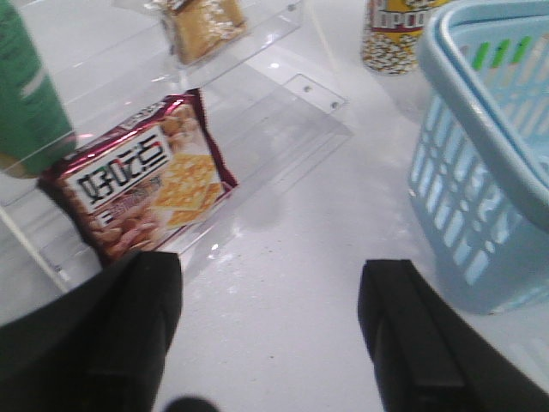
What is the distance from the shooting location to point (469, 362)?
7.4 centimetres

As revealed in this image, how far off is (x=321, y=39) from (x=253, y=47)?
0.22 metres

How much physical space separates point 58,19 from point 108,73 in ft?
0.57

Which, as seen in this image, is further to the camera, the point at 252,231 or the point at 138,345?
the point at 252,231

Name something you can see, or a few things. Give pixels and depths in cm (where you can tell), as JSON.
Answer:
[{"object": "clear acrylic rack", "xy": [283, 95]}, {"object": "maroon-edged cracker pack", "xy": [146, 177], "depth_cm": 35.1}]

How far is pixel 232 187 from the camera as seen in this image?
1.438 feet

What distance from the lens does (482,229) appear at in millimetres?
315

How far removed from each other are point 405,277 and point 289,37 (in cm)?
58.7

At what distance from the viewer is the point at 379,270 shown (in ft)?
0.35

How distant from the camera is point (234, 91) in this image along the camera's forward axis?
0.56 m

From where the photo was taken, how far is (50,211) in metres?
0.44

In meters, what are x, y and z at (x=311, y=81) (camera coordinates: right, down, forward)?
(0.049, -0.142, 0.569)

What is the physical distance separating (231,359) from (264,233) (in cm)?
12.3

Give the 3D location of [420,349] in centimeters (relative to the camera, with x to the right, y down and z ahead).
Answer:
(2.7, 3.0, 7.8)

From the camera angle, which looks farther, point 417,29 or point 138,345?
point 417,29

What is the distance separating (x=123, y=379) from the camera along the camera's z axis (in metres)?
0.08

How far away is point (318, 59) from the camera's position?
59.9cm

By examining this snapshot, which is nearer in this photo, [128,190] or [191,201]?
[128,190]
